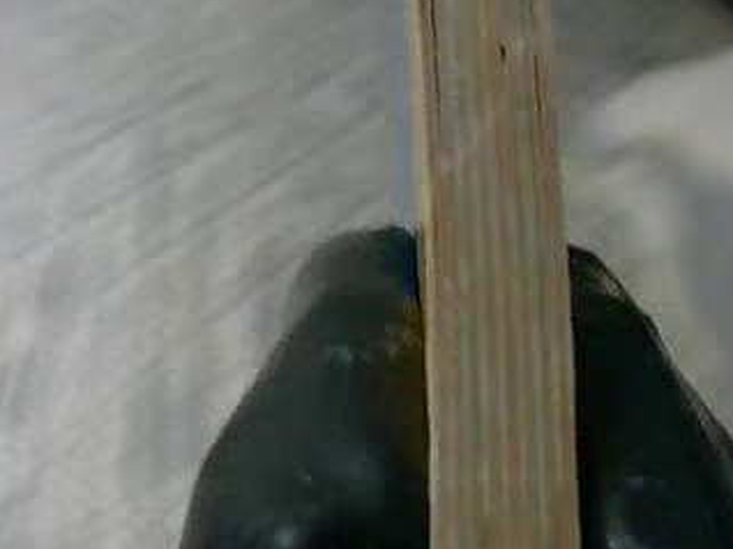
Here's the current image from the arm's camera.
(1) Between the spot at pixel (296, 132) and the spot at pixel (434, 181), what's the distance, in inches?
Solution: 34.2 inches
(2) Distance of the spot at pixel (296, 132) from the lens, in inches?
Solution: 36.2 inches
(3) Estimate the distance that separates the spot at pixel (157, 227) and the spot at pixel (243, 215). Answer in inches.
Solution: 2.8 inches
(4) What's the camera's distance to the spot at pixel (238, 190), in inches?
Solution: 33.1 inches
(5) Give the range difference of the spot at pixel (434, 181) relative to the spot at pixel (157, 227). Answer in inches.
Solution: -28.9 inches
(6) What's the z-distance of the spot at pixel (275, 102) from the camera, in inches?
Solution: 38.3 inches
